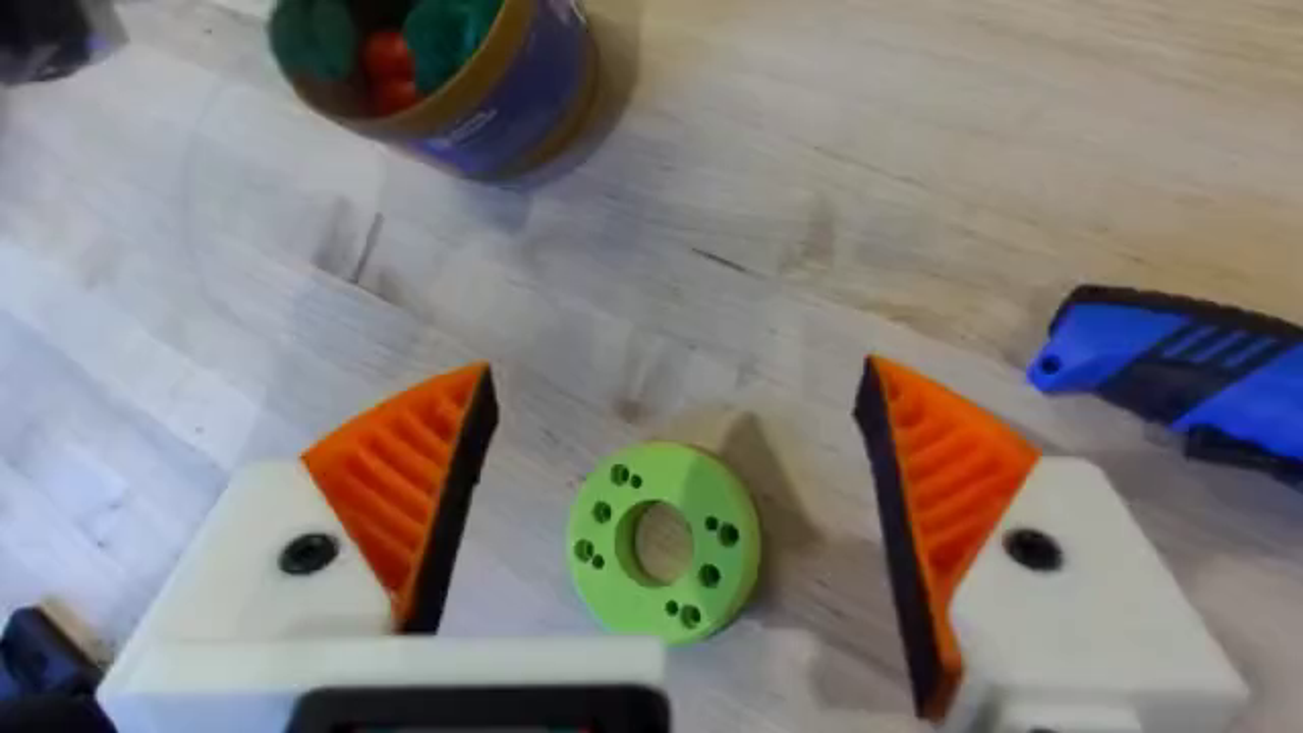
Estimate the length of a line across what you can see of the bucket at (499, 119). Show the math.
Physical size ≈ 12.1 cm
Opposite edges: (369, 136), (596, 57)
Size in pixels = √((596 - 369)² + (136 - 57)²) = 240 px
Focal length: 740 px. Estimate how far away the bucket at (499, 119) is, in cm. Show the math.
Distance = focal length · physical size / size in pixels = 740 · 12.1 / 240 = 37.3 cm
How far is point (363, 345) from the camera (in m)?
0.44
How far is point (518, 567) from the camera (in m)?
0.38
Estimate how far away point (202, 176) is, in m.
0.52
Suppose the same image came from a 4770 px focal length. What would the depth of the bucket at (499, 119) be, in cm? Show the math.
Distance = focal length · physical size / size in pixels = 4770 · 12.1 / 240 = 240.5 cm
